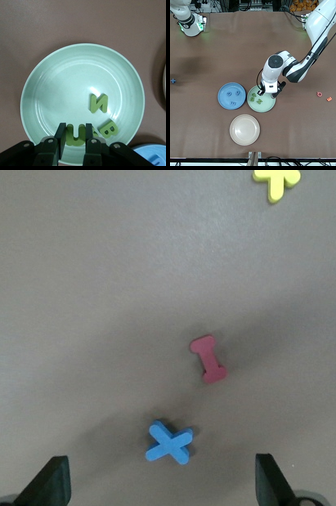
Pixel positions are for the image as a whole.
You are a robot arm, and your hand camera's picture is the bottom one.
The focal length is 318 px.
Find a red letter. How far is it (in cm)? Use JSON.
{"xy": [208, 359], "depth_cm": 21.8}
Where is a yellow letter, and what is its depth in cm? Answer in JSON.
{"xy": [277, 170], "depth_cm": 19.2}
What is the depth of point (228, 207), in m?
0.206
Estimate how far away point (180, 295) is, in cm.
21.7
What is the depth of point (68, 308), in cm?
22.1
